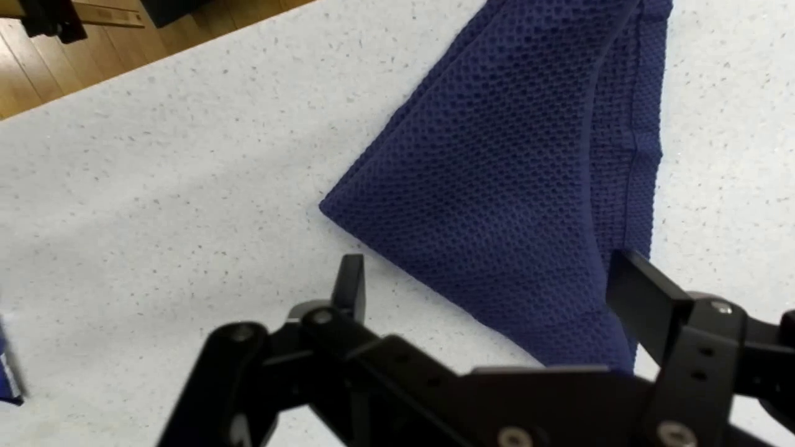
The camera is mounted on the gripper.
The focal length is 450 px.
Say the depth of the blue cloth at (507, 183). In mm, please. ~264 mm
